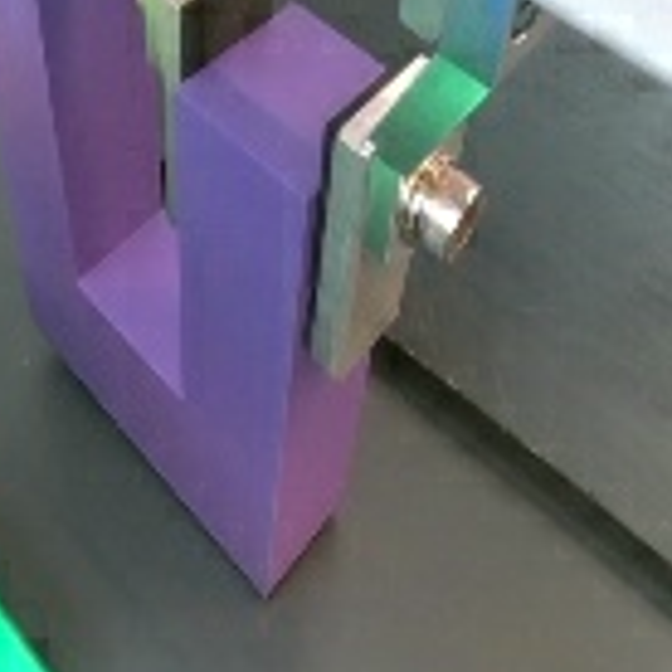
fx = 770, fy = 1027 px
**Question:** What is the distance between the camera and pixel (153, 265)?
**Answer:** 8 inches

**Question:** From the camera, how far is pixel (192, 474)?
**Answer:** 8 inches

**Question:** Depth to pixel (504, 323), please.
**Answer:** 9 inches

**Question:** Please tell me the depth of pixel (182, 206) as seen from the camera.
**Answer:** 6 inches

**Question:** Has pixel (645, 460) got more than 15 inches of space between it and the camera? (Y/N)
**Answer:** N

